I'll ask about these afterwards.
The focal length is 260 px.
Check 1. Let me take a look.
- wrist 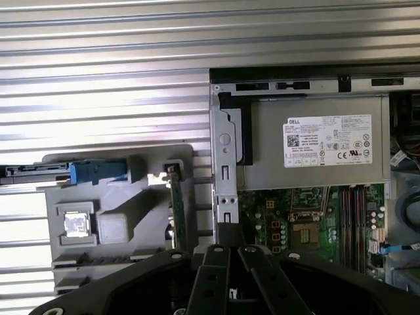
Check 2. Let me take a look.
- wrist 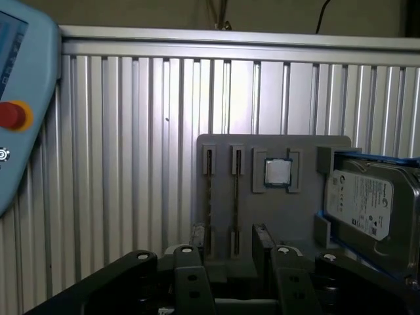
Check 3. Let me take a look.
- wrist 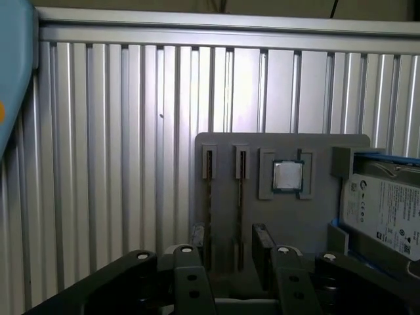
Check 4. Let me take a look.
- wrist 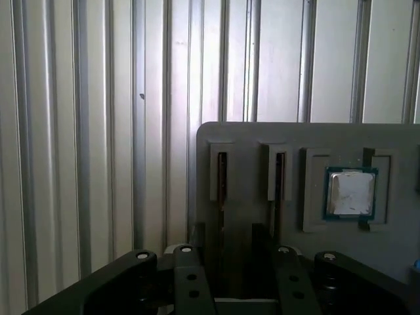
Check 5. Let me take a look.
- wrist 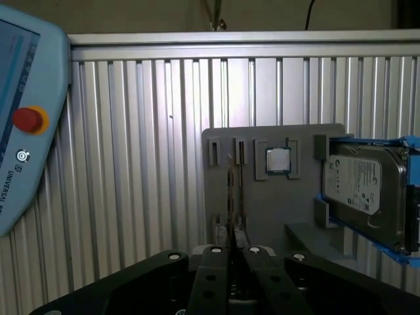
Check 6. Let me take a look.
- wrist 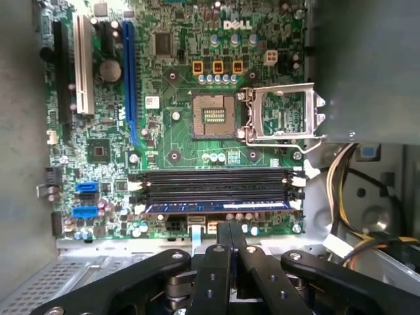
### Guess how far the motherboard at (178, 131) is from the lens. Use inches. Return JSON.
{"answer_in": 10}

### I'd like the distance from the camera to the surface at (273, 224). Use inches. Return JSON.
{"answer_in": 10}

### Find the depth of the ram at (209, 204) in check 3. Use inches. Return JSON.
{"answer_in": 12}

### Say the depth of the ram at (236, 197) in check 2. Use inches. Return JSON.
{"answer_in": 13}

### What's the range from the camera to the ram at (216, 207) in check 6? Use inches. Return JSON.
{"answer_in": 9}

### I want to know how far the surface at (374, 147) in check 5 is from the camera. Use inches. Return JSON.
{"answer_in": 10}

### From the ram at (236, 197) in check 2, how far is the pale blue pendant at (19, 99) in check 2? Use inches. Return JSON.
{"answer_in": 11}

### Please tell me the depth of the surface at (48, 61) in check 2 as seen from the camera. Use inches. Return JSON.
{"answer_in": 12}

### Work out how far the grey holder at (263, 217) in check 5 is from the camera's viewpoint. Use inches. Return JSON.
{"answer_in": 15}

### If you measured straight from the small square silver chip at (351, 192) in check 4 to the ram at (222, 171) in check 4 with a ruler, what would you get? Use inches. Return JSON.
{"answer_in": 4}

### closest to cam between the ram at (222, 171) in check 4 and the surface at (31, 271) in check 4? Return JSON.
{"answer": "ram at (222, 171) in check 4"}

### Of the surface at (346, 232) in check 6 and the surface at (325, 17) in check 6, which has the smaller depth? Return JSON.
{"answer": "surface at (325, 17) in check 6"}

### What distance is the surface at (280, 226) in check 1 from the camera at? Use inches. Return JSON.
{"answer_in": 15}

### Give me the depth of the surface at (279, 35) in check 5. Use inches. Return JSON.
{"answer_in": 14}

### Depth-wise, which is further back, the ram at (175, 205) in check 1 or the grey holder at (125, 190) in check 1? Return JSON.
{"answer": "grey holder"}

